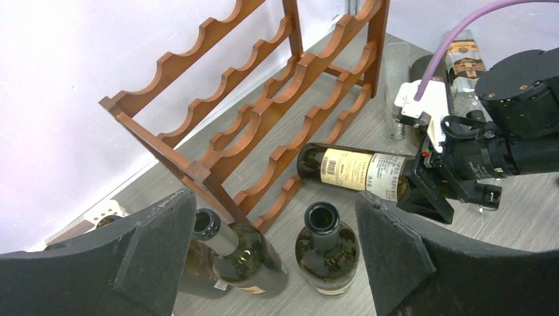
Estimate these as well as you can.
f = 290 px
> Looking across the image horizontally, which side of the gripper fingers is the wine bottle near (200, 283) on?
left
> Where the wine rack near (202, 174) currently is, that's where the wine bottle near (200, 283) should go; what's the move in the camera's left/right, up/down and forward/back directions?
right by 25 millimetres, up by 155 millimetres, back by 80 millimetres
